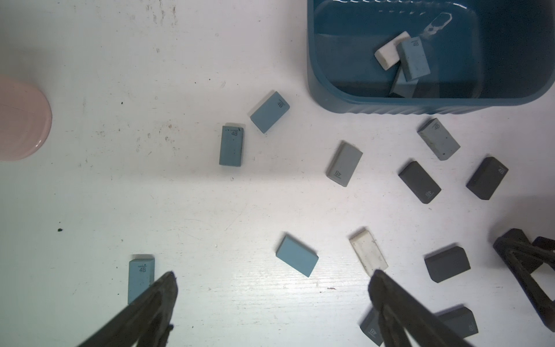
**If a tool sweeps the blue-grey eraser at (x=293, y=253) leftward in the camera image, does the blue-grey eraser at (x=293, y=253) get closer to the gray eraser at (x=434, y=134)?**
No.

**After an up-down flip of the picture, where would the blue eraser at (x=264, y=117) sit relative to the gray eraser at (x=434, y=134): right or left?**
Left.

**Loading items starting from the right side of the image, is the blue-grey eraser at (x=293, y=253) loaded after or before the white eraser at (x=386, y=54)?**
After.

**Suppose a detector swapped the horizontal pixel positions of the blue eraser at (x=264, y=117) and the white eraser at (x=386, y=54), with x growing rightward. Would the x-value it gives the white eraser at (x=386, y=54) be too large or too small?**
Too small.

